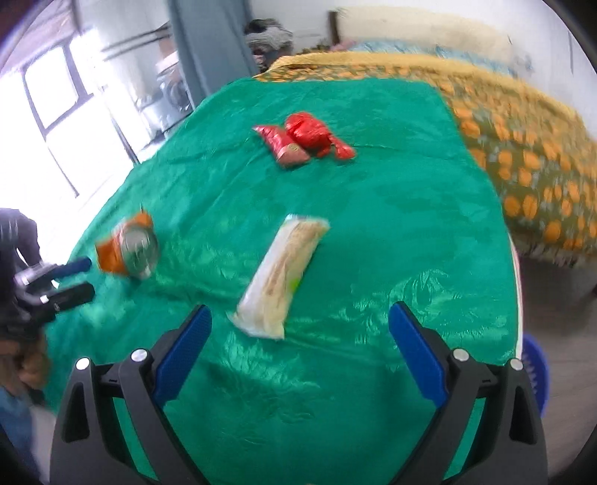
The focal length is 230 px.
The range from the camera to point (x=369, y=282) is 15 cm.
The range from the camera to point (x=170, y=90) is 179 cm.
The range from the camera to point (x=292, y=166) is 27 cm.
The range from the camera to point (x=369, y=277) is 15 cm.
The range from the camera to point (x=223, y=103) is 53 cm.
